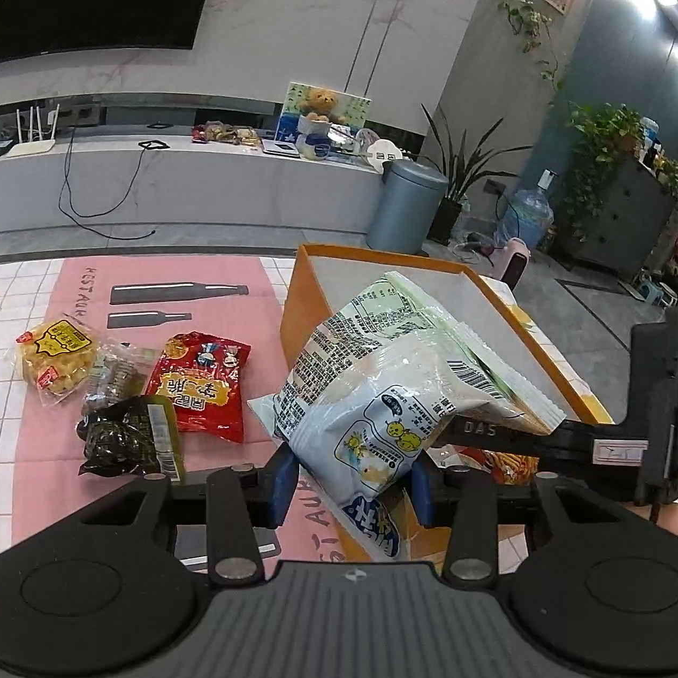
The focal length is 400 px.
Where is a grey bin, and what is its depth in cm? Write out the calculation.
Pixel: (409, 206)
Edges: (378, 201), (434, 216)
Size in pixels = √((434 − 378)² + (216 − 201)²) = 58 px
Physical size ≈ 23.6 cm
Distance from the camera = focal length × physical size / size in pixels = 400 × 23.6 / 58 = 162.8 cm
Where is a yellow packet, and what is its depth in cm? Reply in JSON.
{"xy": [56, 356], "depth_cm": 28.2}
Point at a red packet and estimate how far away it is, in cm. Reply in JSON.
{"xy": [203, 385], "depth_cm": 32.4}
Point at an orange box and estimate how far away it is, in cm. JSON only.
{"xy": [299, 299], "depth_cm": 36.6}
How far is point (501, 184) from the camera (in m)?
2.153
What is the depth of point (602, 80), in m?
1.709
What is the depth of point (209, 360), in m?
0.345
